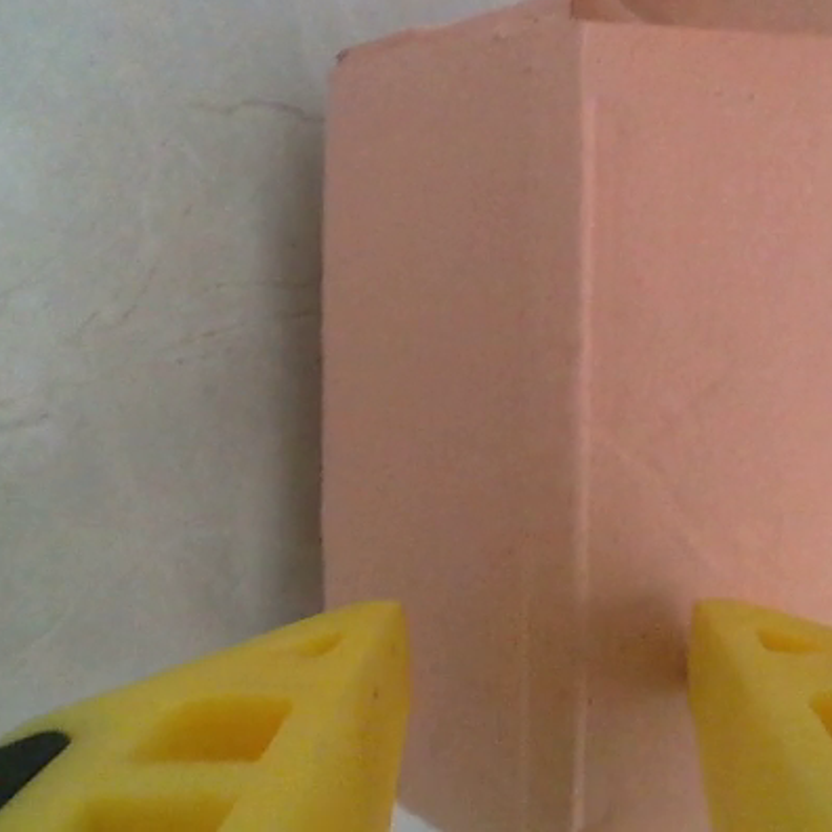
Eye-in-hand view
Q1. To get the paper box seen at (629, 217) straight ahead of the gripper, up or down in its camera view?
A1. up

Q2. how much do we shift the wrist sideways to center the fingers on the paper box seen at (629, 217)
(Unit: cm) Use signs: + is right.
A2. +0.9

